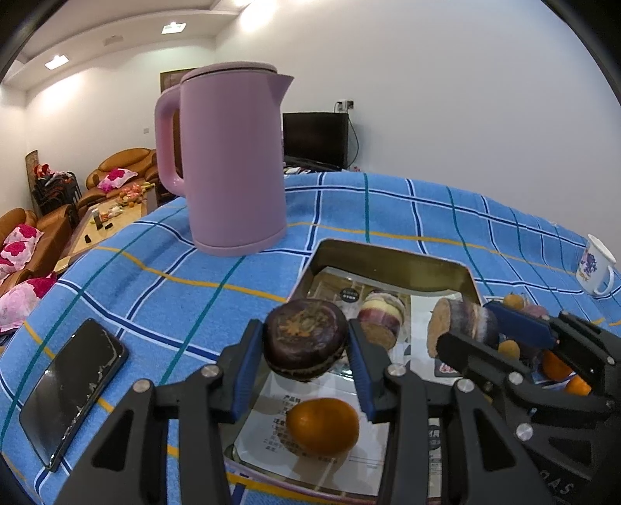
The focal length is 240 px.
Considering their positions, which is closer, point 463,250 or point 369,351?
point 369,351

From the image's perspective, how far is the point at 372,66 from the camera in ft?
3.98

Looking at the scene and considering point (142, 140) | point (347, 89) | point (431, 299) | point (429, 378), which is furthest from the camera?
point (142, 140)

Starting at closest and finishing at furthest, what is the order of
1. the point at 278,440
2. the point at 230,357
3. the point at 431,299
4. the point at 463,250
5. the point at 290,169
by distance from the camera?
the point at 230,357, the point at 278,440, the point at 431,299, the point at 463,250, the point at 290,169

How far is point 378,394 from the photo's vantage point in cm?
6.9

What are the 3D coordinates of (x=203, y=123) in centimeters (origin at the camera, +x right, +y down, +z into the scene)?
(-10.6, -15.1, 20.3)

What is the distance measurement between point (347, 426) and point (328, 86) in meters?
2.18

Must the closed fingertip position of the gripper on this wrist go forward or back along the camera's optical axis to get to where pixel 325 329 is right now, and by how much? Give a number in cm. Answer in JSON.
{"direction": "back", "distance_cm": 2.7}

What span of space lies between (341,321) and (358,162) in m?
1.86

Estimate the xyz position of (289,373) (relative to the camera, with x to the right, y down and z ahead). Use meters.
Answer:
(-0.007, 0.048, 0.099)

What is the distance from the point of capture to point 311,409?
109 mm

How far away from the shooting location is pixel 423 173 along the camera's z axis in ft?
4.41

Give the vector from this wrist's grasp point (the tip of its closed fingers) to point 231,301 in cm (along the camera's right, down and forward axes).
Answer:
(-6.8, -0.1, 8.4)

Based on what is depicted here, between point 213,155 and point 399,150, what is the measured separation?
1.56 metres

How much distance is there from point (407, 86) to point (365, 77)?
356mm

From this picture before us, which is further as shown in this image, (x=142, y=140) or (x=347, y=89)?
(x=142, y=140)

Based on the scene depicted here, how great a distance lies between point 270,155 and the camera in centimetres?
25.3

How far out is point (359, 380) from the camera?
0.08 m

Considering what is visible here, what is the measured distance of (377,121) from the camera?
4.676 feet

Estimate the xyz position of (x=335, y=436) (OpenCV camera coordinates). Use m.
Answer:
(0.016, 0.087, 0.097)

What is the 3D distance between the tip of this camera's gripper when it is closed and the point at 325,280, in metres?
0.11

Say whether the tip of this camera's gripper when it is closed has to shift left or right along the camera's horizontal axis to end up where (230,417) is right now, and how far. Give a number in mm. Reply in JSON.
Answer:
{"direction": "left", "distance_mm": 24}

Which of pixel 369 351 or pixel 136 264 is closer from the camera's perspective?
pixel 369 351

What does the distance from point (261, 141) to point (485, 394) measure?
284mm

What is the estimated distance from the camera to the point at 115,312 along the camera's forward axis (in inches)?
7.34

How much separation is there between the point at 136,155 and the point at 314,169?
2854 mm

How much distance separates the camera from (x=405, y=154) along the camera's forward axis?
4.537 feet
